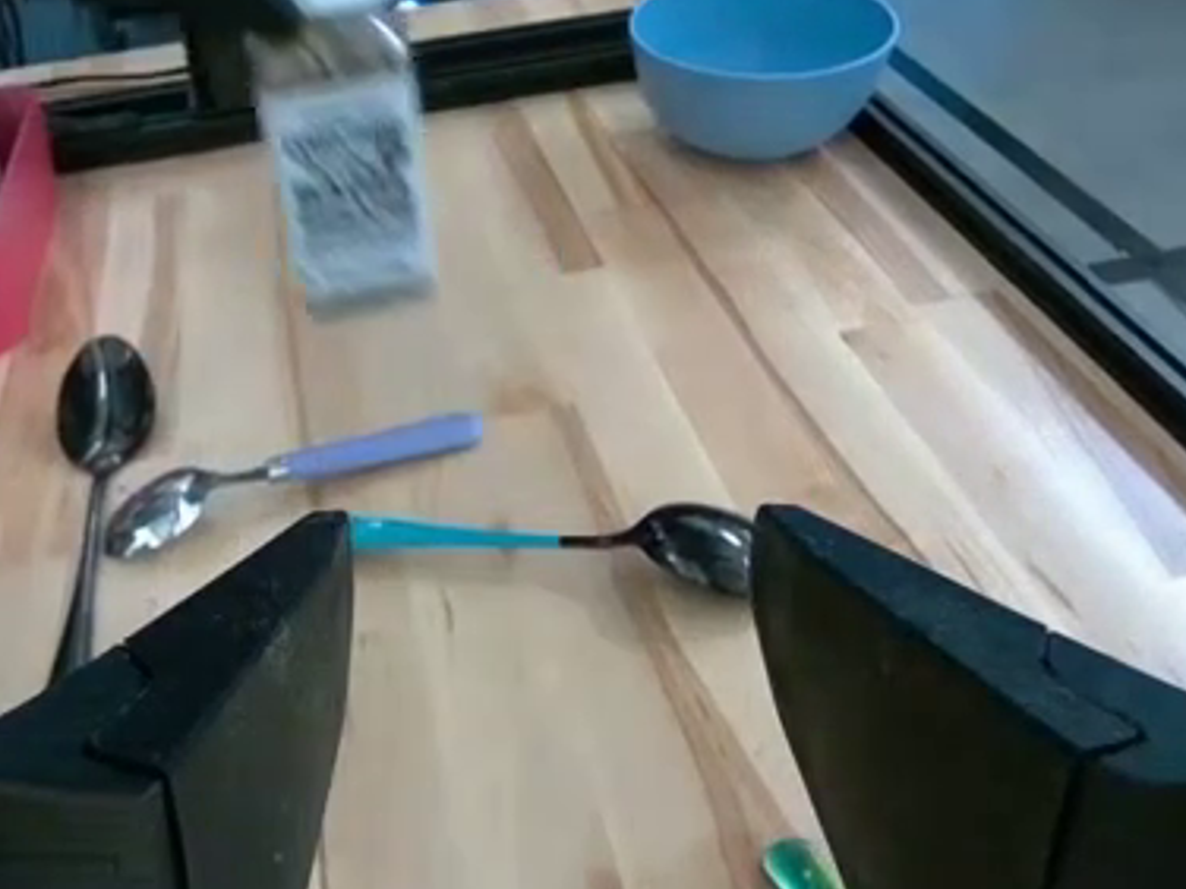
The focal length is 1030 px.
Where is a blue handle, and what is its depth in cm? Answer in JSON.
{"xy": [443, 433], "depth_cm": 43.9}
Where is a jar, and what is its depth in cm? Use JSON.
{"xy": [332, 70], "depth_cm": 26.8}
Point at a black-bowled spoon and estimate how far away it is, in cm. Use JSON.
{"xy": [108, 401], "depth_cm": 45.1}
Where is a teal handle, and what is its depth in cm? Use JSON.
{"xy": [380, 534], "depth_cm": 39.6}
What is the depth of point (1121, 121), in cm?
230.9
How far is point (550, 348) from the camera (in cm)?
48.9
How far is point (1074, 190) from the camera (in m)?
2.12
